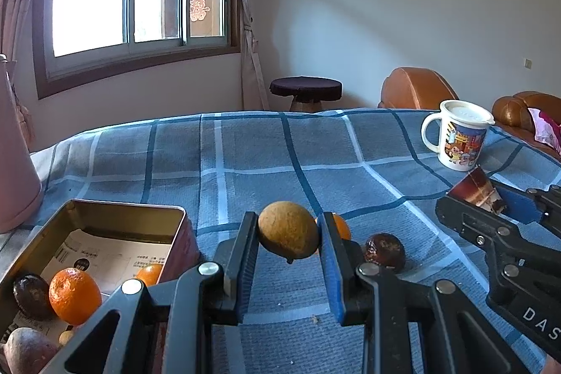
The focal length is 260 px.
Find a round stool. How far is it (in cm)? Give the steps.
Location: (306, 90)
Endpoints: (270, 92), (341, 96)
Size in pixels = sqrt((341 - 270)**2 + (96 - 92)**2) = 71 px
True size ~ 59.7 cm
Depth = focal length * true size / size in pixels = 260 * 59.7 / 71 = 218.6 cm
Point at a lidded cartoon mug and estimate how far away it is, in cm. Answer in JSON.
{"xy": [461, 134], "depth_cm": 33.3}
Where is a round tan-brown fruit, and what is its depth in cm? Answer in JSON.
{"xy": [288, 230], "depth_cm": 10.4}
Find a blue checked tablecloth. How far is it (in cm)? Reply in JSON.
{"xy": [283, 157], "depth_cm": 36.7}
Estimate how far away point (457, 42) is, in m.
1.920
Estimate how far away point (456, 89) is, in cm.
210.5
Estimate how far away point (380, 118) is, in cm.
42.9
